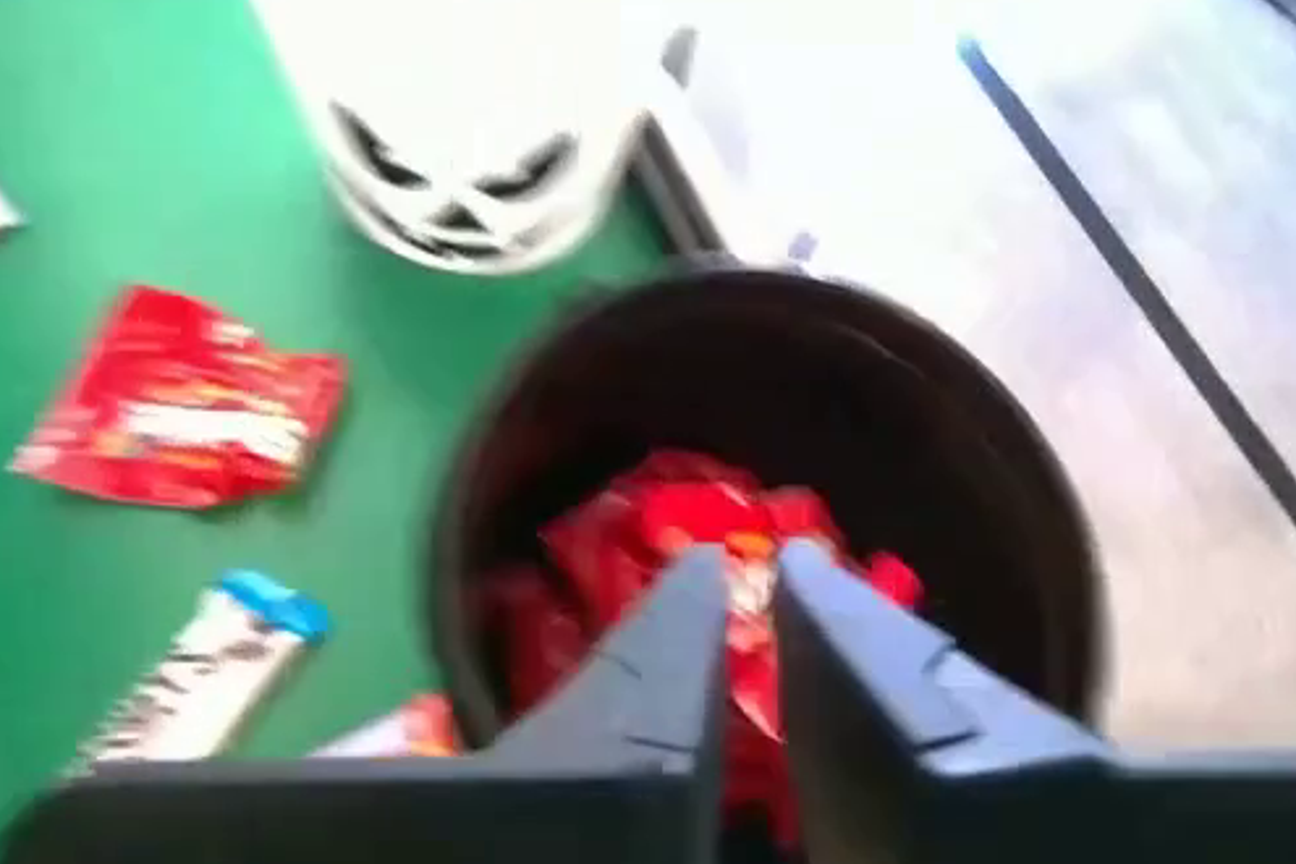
How wide is the red packet at (187, 420), for grasping purposes, in m?
Answer: approximately 0.077 m
Guess how far the red packet at (187, 420) is from the lens. Use m.
Answer: approximately 0.267 m
